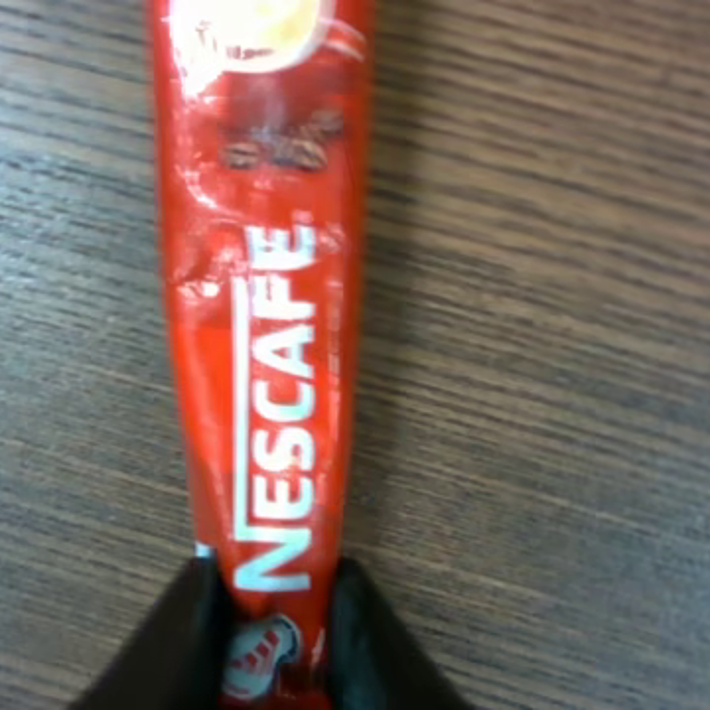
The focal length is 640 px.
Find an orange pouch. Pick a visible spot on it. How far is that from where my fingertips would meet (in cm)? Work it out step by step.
Where the fingertips would meet: at (272, 588), depth ≈ 9.5 cm
Orange pouch: at (261, 60), depth ≈ 7.9 cm
Ahead = object depth − fingertip depth = 7.9 − 9.5 = -1.6 cm
Right of the fingertips ≈ -0.1 cm
Down from the fingertips ≈ -7.1 cm
Distance = √(ahead² + right² + down²) = √((-1.6)² + (-0.1)² + (-7.1)²) = 7.3 cm
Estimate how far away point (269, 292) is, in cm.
8.1
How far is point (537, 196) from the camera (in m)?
0.099
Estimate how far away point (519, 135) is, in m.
0.099
